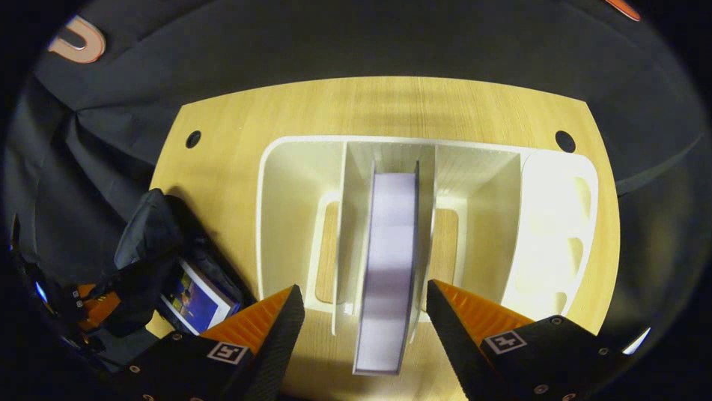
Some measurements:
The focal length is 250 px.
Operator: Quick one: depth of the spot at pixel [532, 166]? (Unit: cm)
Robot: 17 cm
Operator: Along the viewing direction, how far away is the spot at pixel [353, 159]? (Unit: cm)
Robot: 24 cm
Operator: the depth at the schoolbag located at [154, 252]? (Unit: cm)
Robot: 34 cm
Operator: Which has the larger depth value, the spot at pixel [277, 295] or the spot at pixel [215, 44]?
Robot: the spot at pixel [215, 44]
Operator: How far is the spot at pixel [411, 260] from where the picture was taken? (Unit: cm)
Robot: 13 cm
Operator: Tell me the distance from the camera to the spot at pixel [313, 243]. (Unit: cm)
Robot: 37 cm
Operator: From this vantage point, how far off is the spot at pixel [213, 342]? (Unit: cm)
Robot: 7 cm
